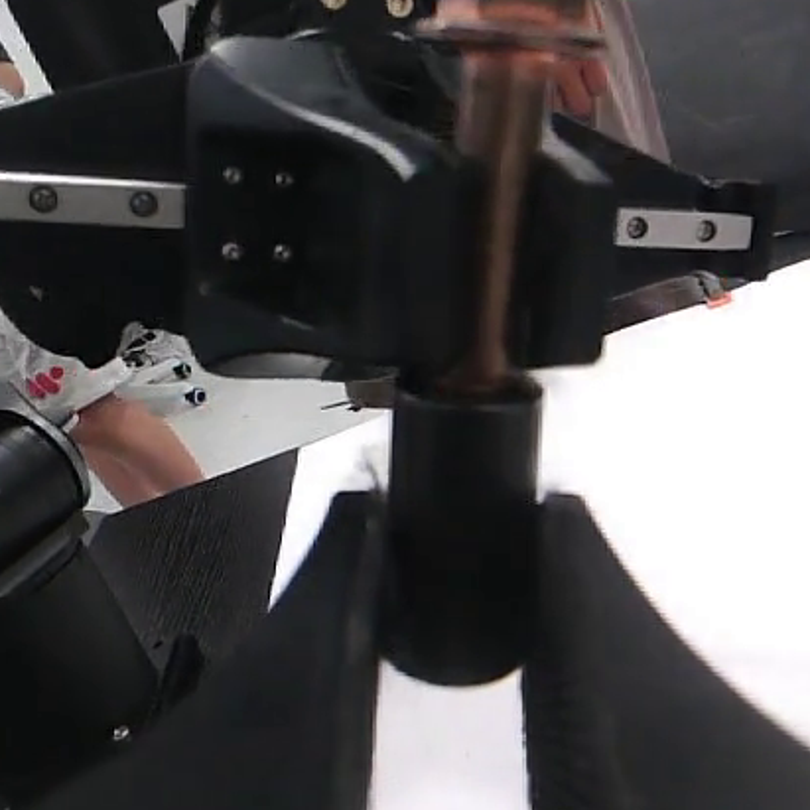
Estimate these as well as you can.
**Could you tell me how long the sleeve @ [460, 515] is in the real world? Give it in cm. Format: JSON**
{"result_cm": 3.1}

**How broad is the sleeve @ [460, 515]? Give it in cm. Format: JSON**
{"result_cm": 1.6}

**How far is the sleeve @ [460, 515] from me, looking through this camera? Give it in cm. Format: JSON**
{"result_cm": 10.1}

